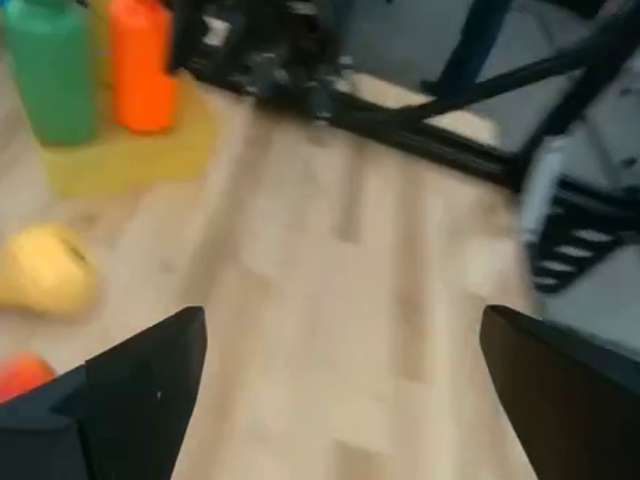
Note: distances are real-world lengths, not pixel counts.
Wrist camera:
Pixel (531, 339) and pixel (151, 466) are 74mm apart.
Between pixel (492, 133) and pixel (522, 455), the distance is 531mm.
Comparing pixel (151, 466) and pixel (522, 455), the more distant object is pixel (522, 455).
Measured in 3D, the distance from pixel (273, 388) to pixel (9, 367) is 203mm.
